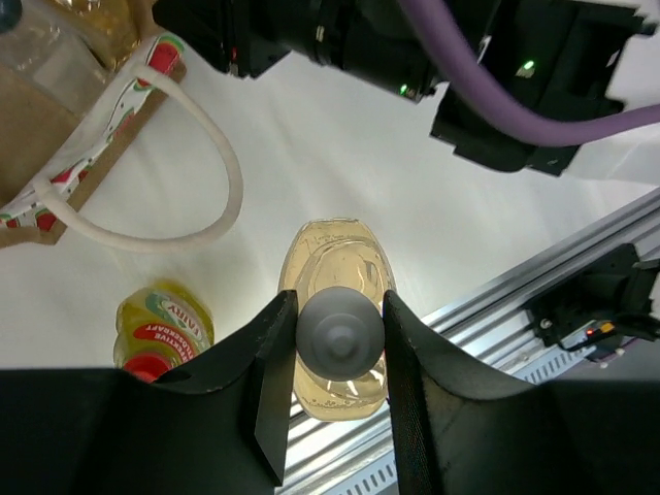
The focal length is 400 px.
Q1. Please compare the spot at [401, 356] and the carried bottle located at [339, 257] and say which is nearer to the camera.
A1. The spot at [401, 356] is closer.

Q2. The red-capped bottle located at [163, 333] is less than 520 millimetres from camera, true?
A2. yes

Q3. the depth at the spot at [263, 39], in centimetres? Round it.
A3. Roughly 25 centimetres from the viewpoint.

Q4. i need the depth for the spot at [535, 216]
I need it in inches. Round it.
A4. Its depth is about 21 inches.

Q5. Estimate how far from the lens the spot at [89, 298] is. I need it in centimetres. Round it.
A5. Somewhere near 40 centimetres.

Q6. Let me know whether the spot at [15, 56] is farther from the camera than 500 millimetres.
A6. no

